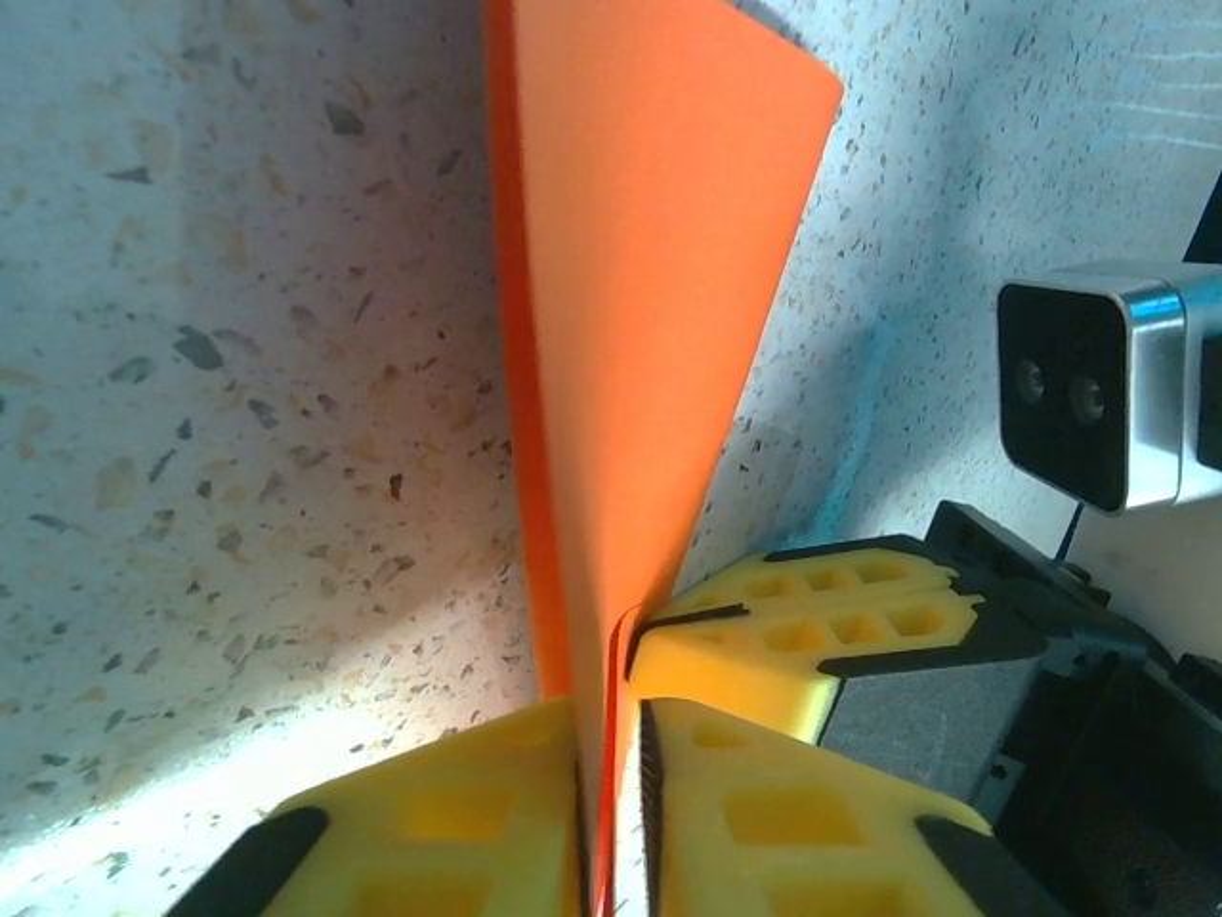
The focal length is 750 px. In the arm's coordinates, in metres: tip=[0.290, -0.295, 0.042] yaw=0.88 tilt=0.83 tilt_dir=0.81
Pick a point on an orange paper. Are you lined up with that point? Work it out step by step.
Orange paper: at (659, 128)
Going straight down, the gripper lands at: (468, 614)
Gap right in the picture ≈ 0.038 m
Gap up in the picture ≈ 0.065 m
Picture right, in the arm's axes = (cos(yaw), sin(yaw)) = (cos(0.88), sin(0.88)) = (0.637, 0.771)
Picture up, in the arm's axes = (-sin(yaw), cos(yaw)) = (-0.771, 0.637)
Move = gap right * picture right + gap up * picture up = 0.038 * (0.637, 0.771) + 0.065 * (-0.771, 0.637) = (-0.026, 0.071) m
Goal = tip + move = (0.290, -0.295) + (-0.026, 0.071) = (0.264, -0.224) m
Length of the move = sqrt((-0.026)^2 + 0.071^2) = 0.076 m
Lined up (within 0.02 m)? 0.076 >= 0.02, so no
